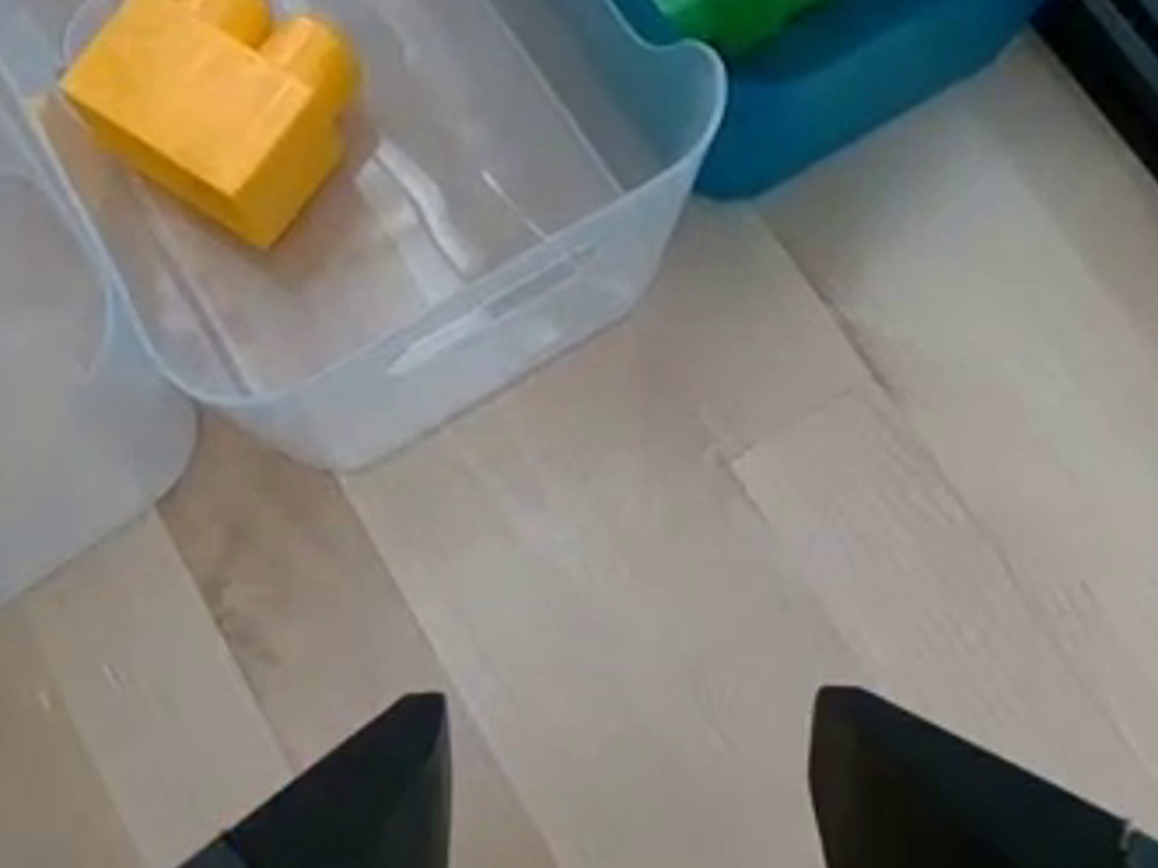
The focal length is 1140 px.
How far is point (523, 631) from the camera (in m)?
0.302
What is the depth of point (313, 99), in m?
0.298
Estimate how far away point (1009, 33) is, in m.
0.310
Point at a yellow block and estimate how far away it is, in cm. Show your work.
Location: (208, 92)
Endpoints: (112, 16), (333, 164)
Size in the image = √((333 − 112)² + (164 − 16)²) = 266 px
Actual size ≈ 7.0 cm
Depth = focal length × actual size / size in the image = 1140 × 7.0 / 266 = 30.0 cm
